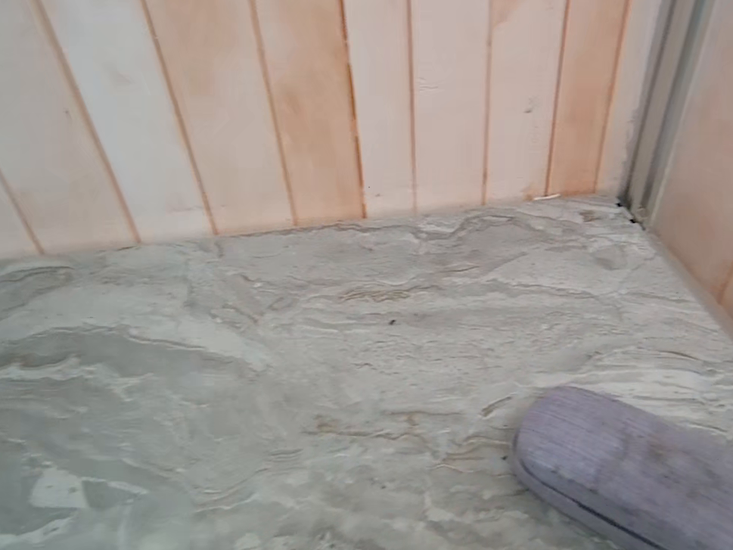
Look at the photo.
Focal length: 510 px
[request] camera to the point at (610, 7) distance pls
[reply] 42.7 centimetres
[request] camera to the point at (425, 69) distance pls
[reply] 44.8 centimetres
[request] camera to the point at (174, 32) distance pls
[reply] 43.0 centimetres
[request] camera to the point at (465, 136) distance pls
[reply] 47.8 centimetres
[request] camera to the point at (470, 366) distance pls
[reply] 32.3 centimetres
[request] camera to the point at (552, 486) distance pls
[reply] 22.8 centimetres
